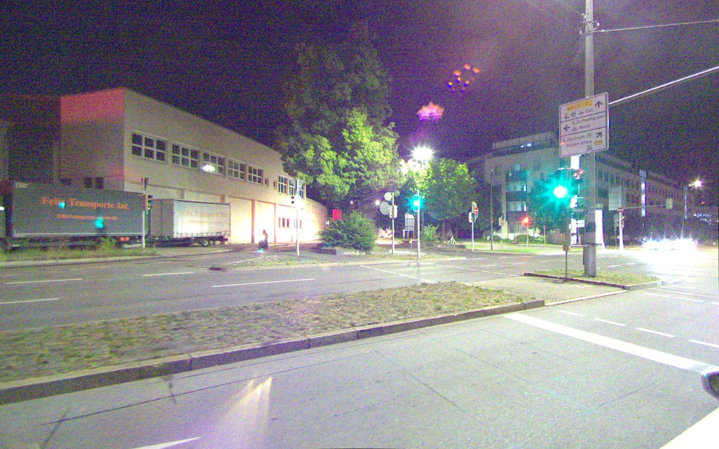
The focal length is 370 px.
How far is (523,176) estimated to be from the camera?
67474mm

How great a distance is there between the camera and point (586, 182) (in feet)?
244

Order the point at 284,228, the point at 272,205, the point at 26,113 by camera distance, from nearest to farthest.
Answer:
the point at 26,113 → the point at 272,205 → the point at 284,228

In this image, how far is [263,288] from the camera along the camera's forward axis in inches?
346

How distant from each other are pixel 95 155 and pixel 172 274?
77.7 feet

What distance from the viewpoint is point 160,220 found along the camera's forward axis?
93.1ft

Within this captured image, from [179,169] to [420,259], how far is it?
24.4 m

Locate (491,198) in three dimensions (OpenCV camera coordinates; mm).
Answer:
(25526, -5399, 72769)

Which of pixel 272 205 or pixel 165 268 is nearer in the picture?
pixel 165 268

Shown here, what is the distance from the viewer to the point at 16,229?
765 inches

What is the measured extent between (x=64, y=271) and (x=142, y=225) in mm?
15470

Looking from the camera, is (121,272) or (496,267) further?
(496,267)

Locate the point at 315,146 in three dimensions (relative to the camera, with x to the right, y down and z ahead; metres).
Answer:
(-2.95, -4.87, 23.06)

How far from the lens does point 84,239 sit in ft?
64.2

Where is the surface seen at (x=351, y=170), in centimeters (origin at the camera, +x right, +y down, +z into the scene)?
(-65, -335, 2254)

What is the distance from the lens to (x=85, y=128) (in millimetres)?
28623

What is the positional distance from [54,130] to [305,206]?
36.4 metres

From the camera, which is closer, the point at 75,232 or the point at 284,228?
the point at 75,232

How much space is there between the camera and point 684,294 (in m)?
9.15

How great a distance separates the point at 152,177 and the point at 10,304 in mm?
26099

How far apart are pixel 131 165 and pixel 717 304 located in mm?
32951

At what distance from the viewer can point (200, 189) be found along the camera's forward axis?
3538 cm

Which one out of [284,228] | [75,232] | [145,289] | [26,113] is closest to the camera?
[145,289]
